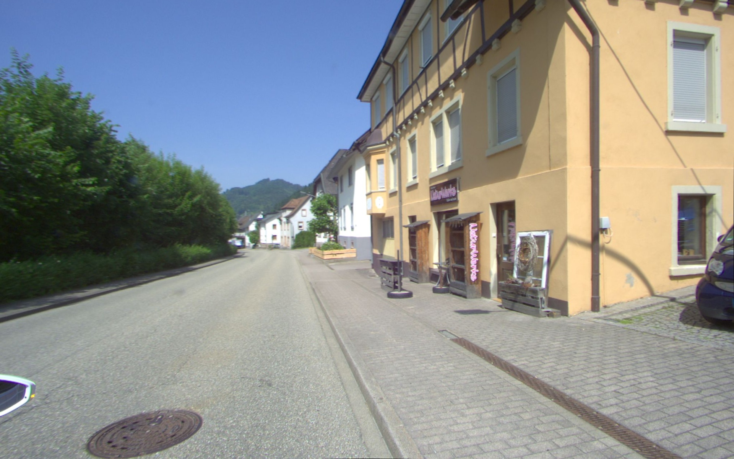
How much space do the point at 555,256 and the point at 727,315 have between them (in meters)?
2.26

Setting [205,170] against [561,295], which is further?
[205,170]

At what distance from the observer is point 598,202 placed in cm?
601

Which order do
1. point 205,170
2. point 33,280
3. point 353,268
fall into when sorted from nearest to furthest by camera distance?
point 33,280 < point 353,268 < point 205,170

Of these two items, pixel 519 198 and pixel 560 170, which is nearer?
pixel 560 170

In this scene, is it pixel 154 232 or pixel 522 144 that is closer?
pixel 522 144

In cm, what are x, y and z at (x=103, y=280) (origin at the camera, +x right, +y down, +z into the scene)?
(-1135, 183, 1614)

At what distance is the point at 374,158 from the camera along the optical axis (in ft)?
58.2

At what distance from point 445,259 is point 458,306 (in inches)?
158

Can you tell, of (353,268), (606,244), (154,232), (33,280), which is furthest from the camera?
(154,232)

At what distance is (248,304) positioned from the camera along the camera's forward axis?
9.70m

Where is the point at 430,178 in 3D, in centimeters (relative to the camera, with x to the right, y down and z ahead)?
(198, -175, 1182)

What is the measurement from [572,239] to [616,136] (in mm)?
1846

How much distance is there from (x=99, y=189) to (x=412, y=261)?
44.8ft

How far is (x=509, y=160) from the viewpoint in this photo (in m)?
7.69

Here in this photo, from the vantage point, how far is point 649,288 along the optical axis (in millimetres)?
6338

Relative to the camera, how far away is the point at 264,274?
65.9ft

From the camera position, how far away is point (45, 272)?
12.2 metres

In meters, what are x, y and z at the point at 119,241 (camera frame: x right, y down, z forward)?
(-14.45, 0.28, 21.82)

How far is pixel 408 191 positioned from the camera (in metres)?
14.3

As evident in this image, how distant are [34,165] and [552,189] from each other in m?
16.5

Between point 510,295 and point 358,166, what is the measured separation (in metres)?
19.6

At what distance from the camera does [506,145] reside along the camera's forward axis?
7.69 metres
